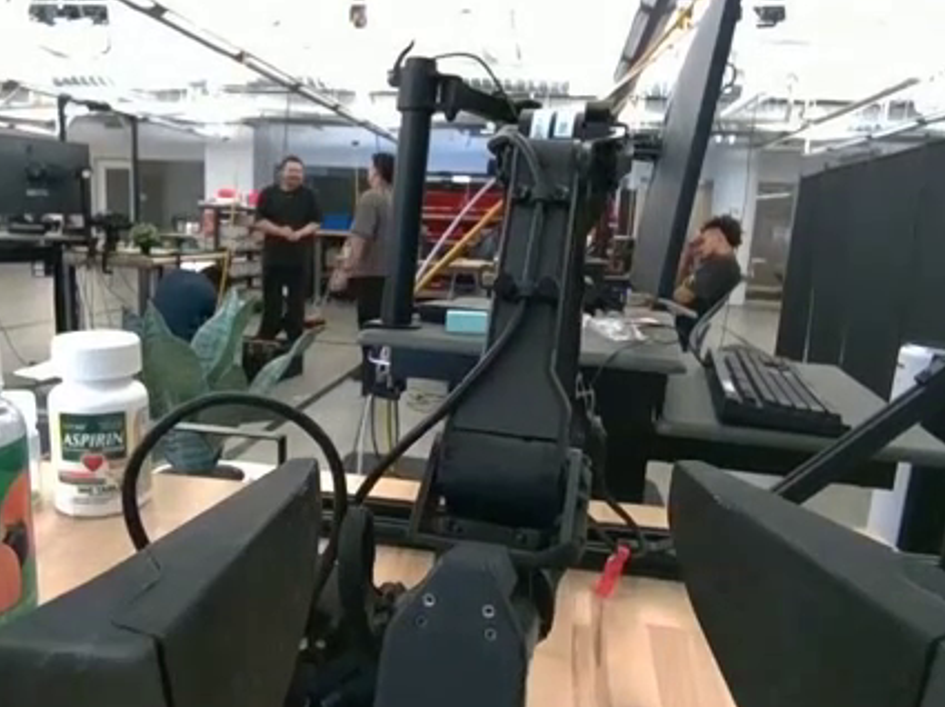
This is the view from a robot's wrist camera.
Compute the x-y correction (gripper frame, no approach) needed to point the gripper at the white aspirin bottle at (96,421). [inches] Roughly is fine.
7 inches left, 4 inches down.
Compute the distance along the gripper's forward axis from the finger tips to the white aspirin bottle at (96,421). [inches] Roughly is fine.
Approx. 10 inches.
